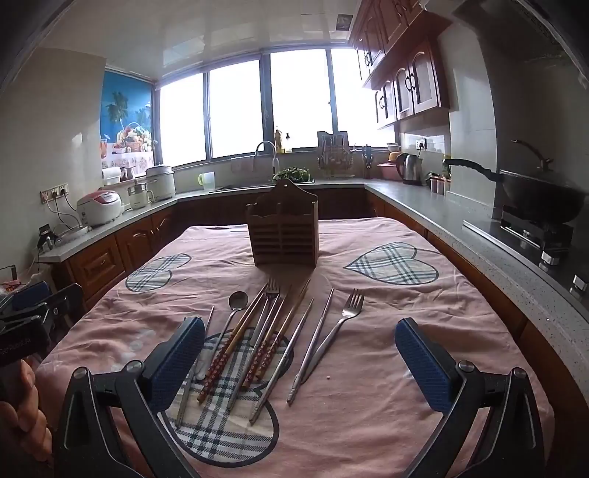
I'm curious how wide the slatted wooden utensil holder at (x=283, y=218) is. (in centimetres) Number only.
14.9

